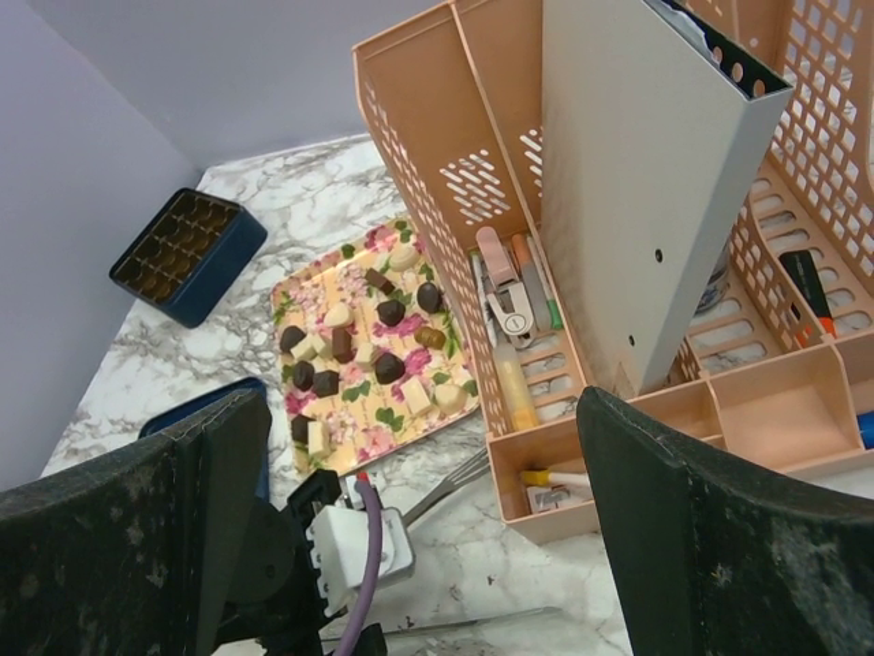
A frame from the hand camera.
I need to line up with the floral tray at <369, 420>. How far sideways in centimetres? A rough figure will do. left: 7 cm
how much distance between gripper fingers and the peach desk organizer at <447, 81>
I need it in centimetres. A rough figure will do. 36 cm
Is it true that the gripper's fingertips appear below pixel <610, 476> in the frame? no
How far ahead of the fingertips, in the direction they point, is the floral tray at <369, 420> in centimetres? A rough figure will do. 21 cm
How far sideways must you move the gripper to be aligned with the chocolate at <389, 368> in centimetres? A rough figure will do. left: 5 cm
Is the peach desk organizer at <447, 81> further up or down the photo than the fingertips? up
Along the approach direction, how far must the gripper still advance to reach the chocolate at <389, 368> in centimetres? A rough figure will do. 25 cm
